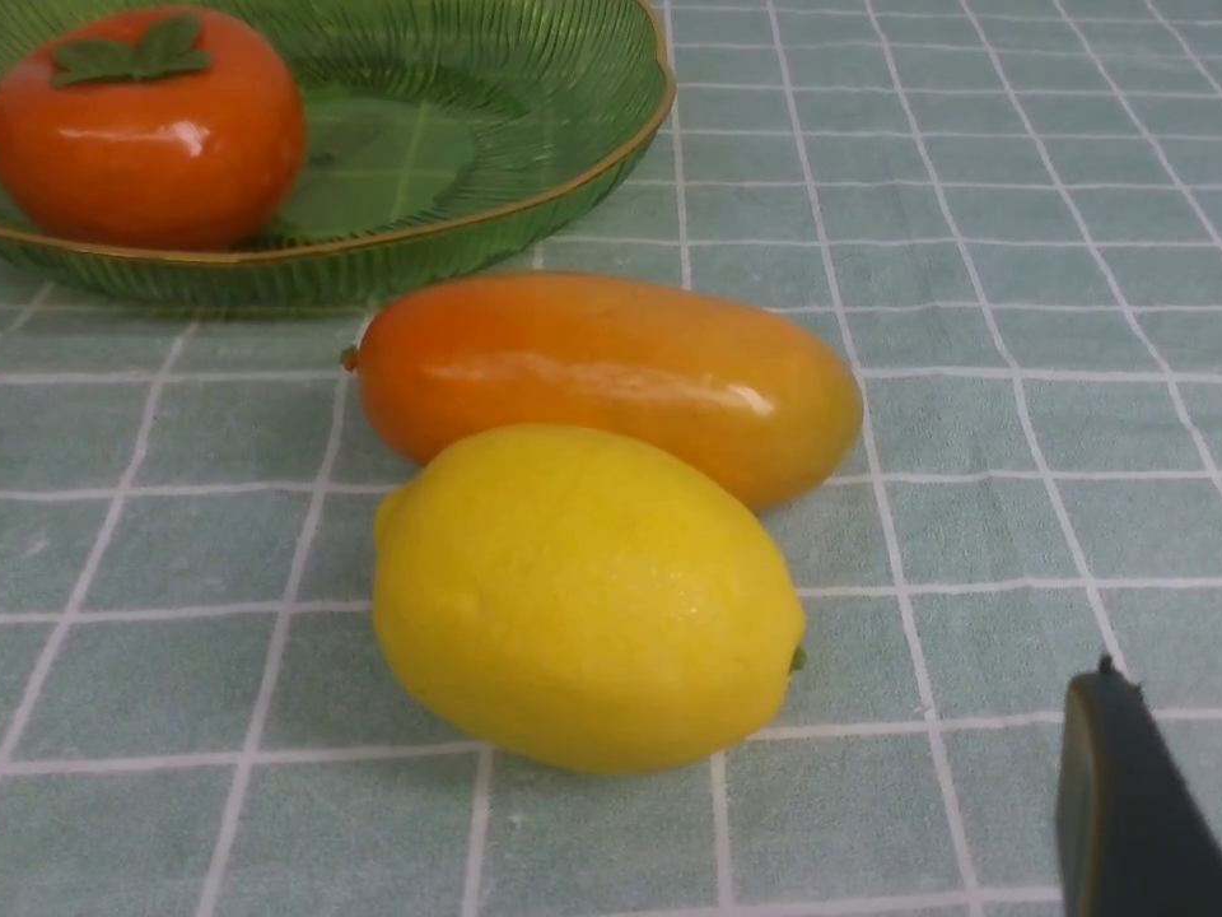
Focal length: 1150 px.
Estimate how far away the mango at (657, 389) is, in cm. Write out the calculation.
Real size ≈ 11.9 cm
Endpoints: (356, 348), (861, 418)
Size in pixels = √((861 − 356)² + (418 − 348)²) = 510 px
Distance = focal length × real size / size in pixels = 1150 × 11.9 / 510 = 26.8 cm
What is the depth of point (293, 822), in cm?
22.9
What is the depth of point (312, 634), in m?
0.263
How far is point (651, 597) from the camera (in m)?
0.205
